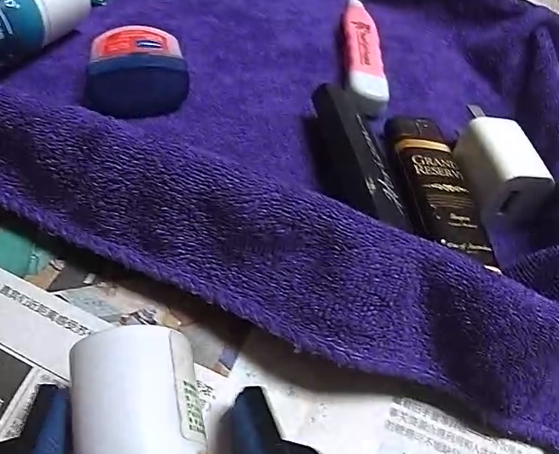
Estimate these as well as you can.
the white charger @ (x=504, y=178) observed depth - 16.0 centimetres
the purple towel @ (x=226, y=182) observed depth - 12.2 centimetres
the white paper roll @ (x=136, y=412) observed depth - 9.4 centimetres
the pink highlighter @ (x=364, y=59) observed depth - 20.7 centimetres
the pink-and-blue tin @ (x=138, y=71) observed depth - 16.5 centimetres
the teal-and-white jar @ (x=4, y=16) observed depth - 16.2 centimetres
